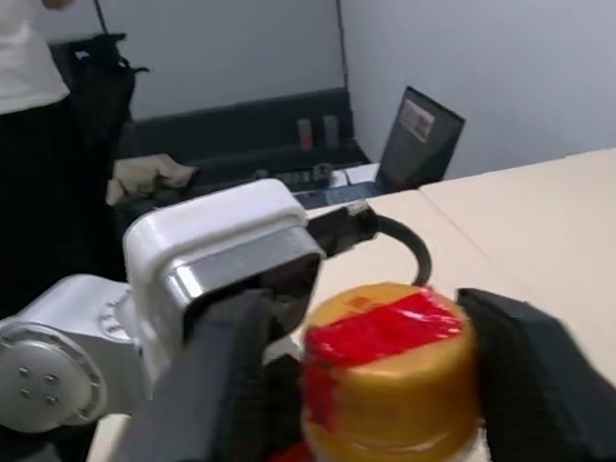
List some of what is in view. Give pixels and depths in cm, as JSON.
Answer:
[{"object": "yellow cap", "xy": [390, 380], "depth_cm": 8.1}, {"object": "laptop", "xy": [421, 136], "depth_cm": 93.3}]

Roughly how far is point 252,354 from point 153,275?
0.058 metres

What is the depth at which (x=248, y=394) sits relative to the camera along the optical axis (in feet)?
0.233

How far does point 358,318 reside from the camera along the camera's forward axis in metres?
0.098

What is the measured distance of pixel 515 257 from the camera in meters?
0.519

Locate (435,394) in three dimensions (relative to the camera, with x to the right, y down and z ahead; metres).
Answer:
(0.021, 0.027, 0.082)

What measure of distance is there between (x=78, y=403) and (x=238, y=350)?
0.198 m

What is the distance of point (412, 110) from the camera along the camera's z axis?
3.193 feet

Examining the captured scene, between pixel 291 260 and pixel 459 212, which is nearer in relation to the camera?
pixel 291 260

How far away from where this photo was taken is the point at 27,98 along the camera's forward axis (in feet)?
2.746

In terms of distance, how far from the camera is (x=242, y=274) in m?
0.123

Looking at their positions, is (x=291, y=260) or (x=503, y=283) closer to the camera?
(x=291, y=260)

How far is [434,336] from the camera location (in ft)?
0.294

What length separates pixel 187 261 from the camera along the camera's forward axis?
0.407 ft

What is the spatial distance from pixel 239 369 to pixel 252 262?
0.189 ft

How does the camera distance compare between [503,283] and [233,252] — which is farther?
[503,283]

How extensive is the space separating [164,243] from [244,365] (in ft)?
0.199

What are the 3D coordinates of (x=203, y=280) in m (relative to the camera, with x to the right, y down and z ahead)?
(-0.025, 0.012, 0.120)
